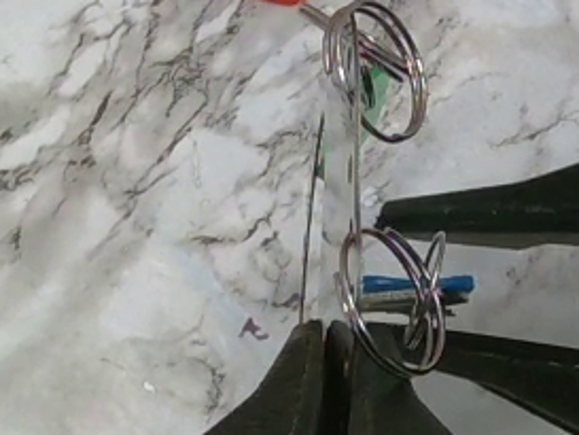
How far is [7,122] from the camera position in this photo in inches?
11.74

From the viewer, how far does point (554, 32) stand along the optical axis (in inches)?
11.93

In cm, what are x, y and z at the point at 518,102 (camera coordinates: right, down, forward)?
(8.4, -4.2, 29.9)

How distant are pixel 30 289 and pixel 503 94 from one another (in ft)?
0.59

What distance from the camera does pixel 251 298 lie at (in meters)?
0.29

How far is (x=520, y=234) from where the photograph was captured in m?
0.18

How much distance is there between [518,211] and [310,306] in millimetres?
125

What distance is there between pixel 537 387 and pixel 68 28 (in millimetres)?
213

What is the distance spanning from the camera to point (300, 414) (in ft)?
0.33

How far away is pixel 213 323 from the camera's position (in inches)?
11.27

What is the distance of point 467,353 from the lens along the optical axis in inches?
7.03

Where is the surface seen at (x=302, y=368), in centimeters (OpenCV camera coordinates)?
(0.2, 2.2, 12.1)

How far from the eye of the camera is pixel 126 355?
285mm

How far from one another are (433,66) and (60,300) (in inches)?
6.05

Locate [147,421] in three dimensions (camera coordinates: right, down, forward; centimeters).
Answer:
(-4.7, 6.8, 28.1)

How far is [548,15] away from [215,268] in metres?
0.15

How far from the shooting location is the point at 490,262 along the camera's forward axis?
0.29 m
